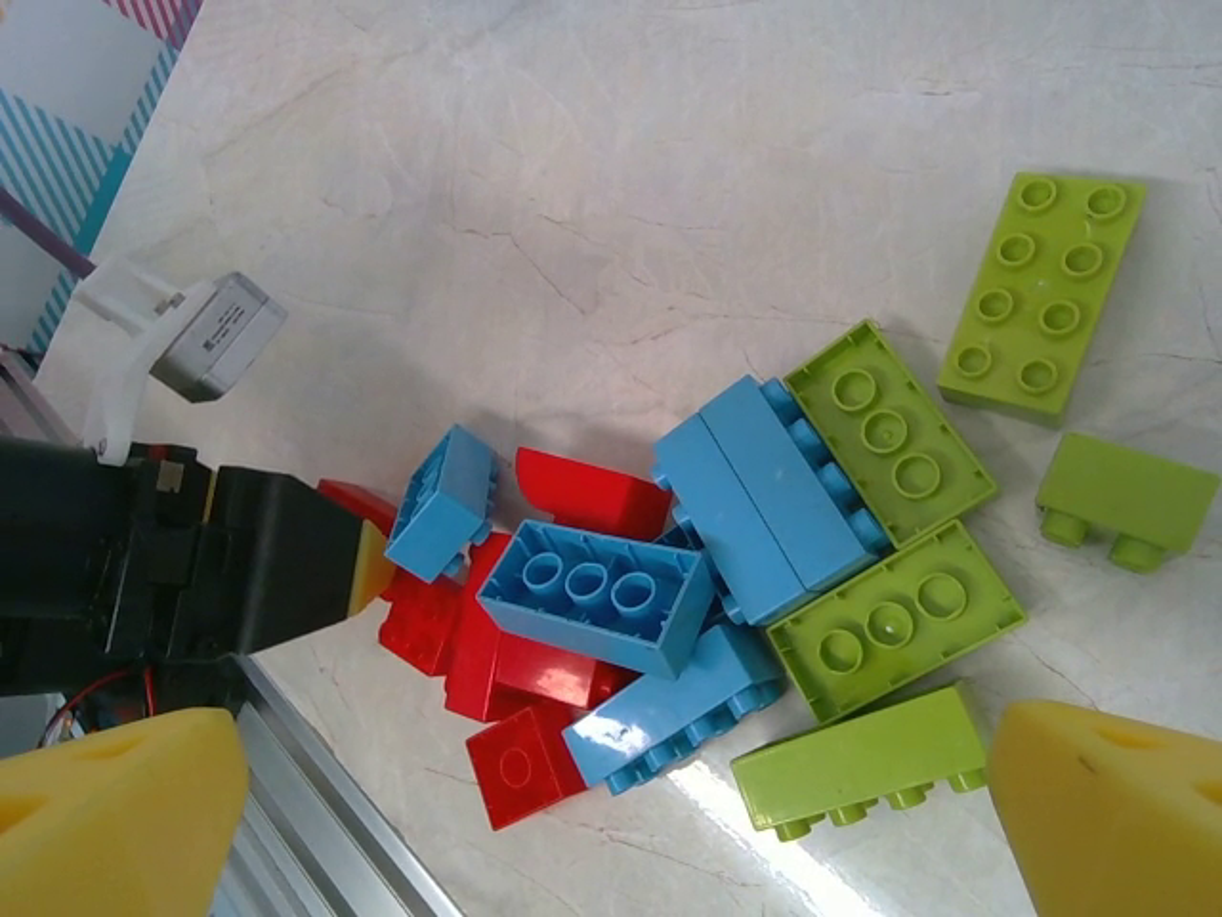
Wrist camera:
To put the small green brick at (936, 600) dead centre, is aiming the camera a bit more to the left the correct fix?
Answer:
No.
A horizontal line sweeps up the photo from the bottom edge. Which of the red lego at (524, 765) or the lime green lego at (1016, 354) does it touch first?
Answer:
The red lego.
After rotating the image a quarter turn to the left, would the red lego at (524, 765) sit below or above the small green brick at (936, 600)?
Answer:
Below.
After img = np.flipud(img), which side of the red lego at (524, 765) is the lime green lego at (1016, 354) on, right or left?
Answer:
Right.
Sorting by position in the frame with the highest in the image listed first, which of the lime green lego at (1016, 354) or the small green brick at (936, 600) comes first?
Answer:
The lime green lego.
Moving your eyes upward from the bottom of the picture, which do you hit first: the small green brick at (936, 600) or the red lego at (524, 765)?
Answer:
The red lego.
